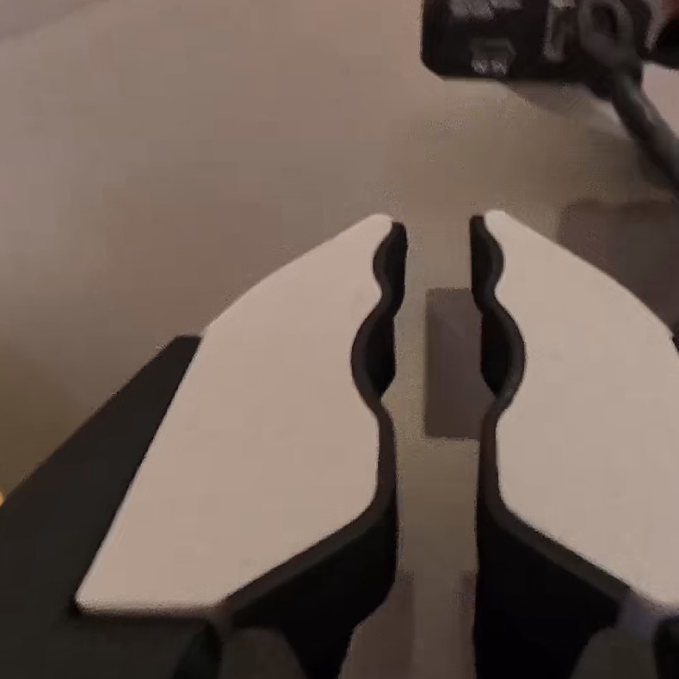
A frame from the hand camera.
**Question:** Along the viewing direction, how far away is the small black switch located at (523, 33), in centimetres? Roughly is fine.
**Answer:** 15

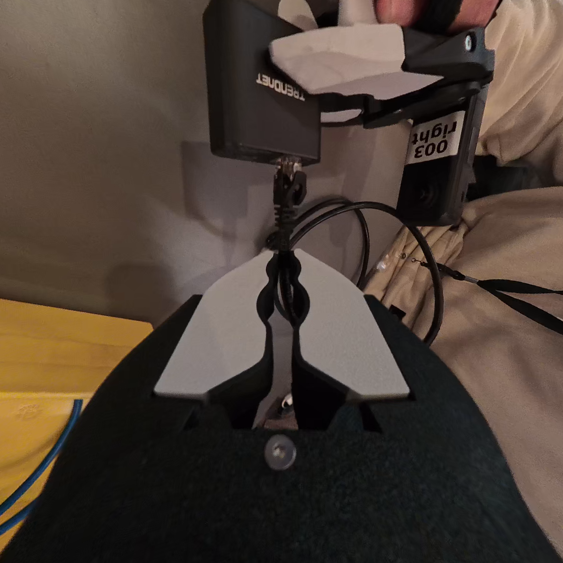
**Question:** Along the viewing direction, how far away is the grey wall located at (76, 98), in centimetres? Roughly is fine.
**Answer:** 15

